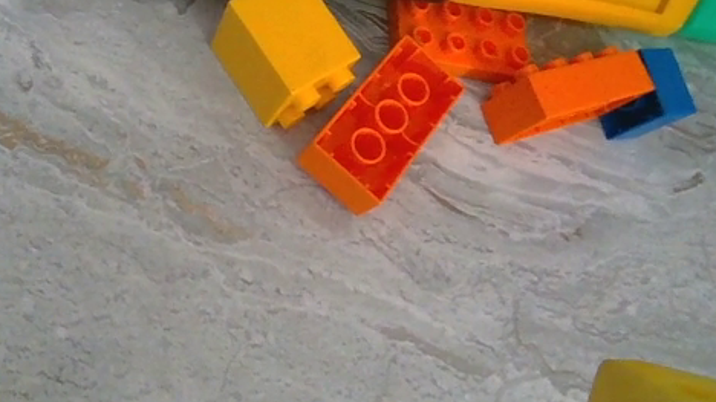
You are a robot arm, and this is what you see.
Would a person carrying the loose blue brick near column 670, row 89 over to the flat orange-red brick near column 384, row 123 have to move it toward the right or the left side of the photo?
left

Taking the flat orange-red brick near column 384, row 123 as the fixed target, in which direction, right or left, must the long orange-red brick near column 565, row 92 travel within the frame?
left

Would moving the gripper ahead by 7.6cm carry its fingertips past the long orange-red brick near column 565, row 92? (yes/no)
no

